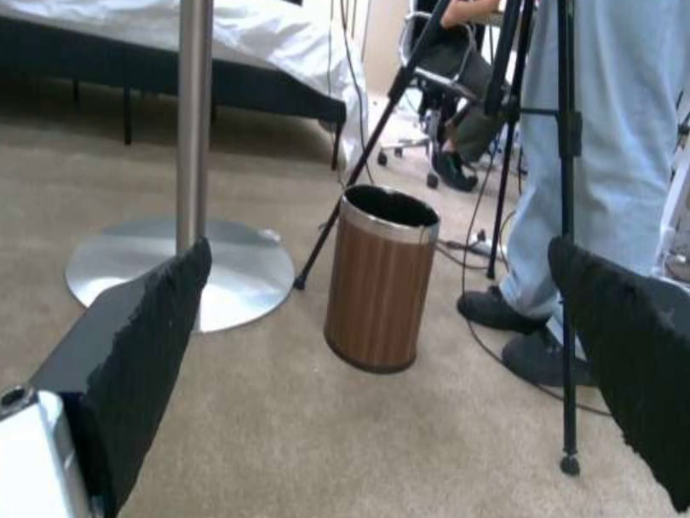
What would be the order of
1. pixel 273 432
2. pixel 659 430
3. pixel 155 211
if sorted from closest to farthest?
pixel 659 430 < pixel 273 432 < pixel 155 211

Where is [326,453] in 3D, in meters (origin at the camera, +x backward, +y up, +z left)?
(-0.732, -0.257, 0.033)

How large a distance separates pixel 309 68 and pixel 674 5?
5.106 feet

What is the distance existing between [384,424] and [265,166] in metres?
1.449

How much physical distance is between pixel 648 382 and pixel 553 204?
1.065 m

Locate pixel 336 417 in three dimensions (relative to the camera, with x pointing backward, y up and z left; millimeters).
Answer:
(-801, -230, 16)

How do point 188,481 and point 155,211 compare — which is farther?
point 155,211

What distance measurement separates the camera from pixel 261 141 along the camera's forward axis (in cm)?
243.7

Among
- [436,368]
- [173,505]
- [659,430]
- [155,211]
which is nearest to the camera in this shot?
[659,430]

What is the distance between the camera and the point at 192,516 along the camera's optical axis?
0.597 meters

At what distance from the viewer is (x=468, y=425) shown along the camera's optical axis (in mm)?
857

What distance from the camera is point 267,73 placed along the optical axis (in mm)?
2087

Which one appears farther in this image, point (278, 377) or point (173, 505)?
point (278, 377)

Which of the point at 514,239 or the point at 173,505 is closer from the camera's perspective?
the point at 173,505

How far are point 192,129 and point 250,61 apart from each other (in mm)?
1152

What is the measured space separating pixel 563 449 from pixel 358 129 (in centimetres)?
166.7

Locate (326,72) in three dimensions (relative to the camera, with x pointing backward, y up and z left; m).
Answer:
(-2.096, 0.714, 0.094)

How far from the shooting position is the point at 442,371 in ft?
3.241

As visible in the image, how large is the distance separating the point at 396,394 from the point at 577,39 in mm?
671

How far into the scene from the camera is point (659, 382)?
0.087 m

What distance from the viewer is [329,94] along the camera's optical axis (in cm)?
214.7

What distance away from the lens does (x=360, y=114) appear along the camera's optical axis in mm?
2150

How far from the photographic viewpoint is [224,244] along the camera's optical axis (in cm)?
124.4
